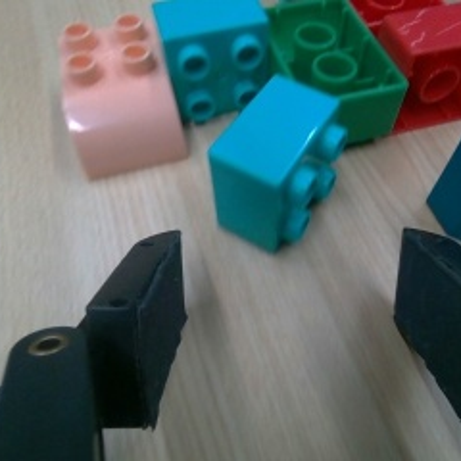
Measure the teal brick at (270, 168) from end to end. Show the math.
Actual size ≈ 4.2 cm
Edges: (233, 231), (317, 91)
Apparent size = √((317 - 233)² + (231 - 91)²) = 163 px
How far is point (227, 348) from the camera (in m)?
0.10
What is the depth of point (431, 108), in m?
0.14
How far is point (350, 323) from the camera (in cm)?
10.6
